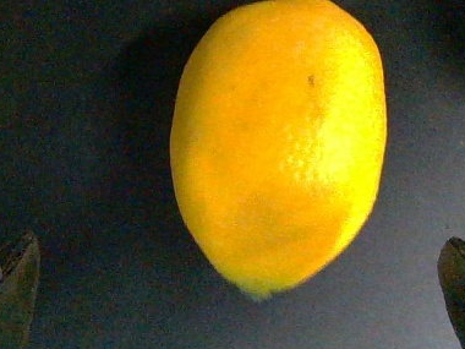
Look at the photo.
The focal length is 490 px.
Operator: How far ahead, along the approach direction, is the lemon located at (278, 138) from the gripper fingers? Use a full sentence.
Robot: The fingertips would draw level with the lemon located at (278, 138) after a forward move of 0.029 m.
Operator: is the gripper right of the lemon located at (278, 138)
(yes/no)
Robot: no
